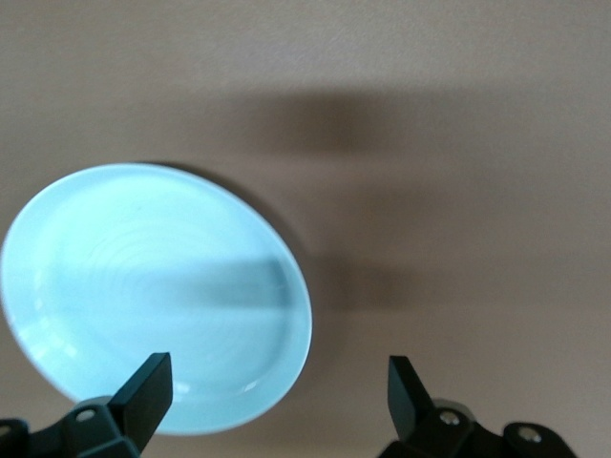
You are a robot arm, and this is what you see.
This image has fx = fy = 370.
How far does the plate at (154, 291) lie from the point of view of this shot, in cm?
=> 23.3 centimeters.
